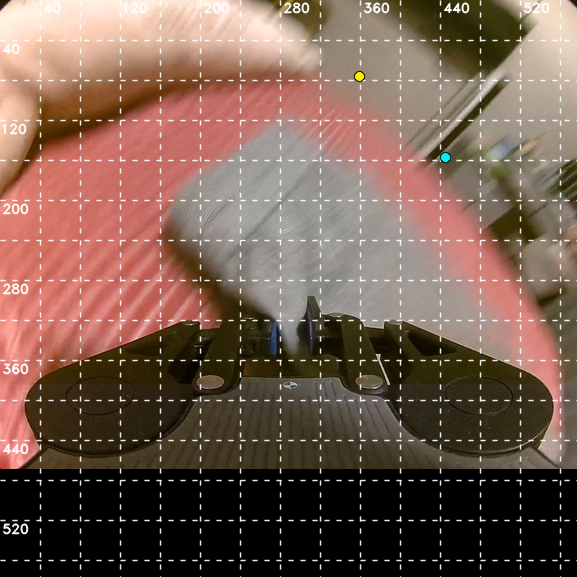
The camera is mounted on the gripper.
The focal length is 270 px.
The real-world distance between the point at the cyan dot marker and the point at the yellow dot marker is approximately 777 mm.
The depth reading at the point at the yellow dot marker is 1546 mm.
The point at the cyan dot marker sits 1388 mm from the camera.
